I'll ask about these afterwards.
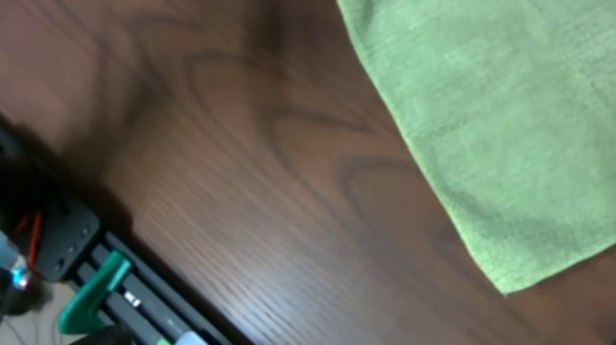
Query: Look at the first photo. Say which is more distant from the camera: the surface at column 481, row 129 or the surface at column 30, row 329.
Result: surface at column 30, row 329
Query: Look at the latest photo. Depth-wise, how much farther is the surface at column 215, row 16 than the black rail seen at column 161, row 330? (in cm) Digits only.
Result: 10.2
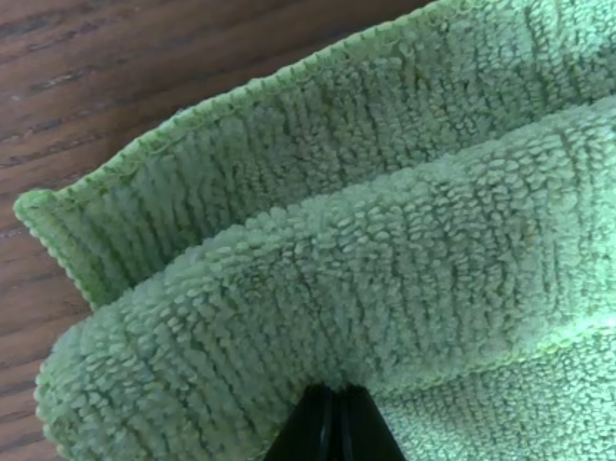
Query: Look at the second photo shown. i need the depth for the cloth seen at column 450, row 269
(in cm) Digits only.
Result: 7.8
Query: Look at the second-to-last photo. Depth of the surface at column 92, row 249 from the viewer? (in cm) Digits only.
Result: 44.8
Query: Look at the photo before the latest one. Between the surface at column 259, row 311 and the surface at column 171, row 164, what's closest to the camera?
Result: surface at column 259, row 311
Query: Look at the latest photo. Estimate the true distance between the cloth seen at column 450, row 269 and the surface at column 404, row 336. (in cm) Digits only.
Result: 1.5
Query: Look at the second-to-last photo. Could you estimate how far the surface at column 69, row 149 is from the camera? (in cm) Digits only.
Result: 52.4
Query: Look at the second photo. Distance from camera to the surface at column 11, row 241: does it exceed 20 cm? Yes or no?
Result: No
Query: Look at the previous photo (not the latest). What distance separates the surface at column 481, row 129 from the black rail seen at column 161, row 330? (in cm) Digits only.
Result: 31.1
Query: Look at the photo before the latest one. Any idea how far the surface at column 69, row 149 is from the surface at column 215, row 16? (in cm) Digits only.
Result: 20.1
